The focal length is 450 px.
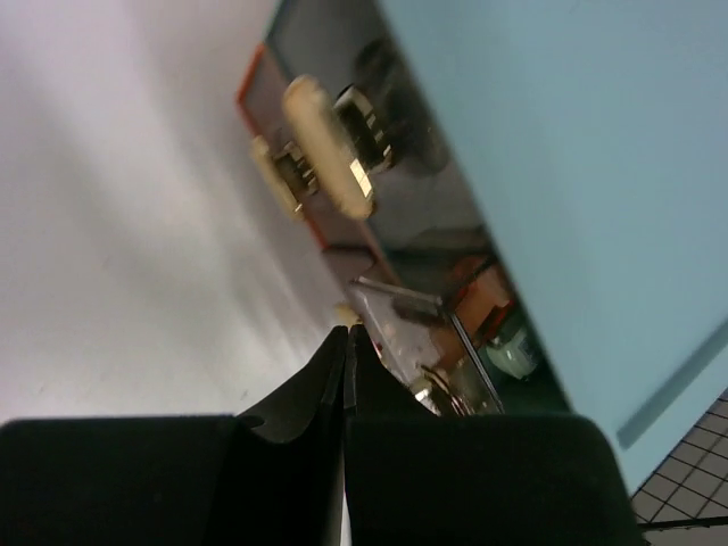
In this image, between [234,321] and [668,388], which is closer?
[668,388]

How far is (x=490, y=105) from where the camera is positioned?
98 millimetres

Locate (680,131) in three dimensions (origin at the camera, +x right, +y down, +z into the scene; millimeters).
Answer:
(88, -40, 124)

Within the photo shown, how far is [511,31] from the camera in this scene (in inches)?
3.89

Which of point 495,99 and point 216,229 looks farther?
point 216,229

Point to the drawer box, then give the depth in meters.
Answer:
(546,171), 0.106 meters

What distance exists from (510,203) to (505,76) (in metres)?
0.028

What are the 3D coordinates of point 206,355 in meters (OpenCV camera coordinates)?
(-0.078, 0.039, 0.219)

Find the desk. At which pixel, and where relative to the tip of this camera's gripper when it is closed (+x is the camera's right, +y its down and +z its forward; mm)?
(102, 228), offset (-112, -41, 48)

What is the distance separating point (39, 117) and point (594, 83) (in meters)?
0.208

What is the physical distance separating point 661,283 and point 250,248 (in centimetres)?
17.2

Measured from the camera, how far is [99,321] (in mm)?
200

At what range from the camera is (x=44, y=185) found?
188 millimetres

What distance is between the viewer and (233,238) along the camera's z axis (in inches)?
8.65

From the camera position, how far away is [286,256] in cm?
23.0

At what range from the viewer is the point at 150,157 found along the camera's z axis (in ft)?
0.664

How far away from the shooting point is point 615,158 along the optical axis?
0.115 meters

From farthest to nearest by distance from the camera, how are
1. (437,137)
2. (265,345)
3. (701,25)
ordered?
(265,345) → (701,25) → (437,137)

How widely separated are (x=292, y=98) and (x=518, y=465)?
10.8 centimetres
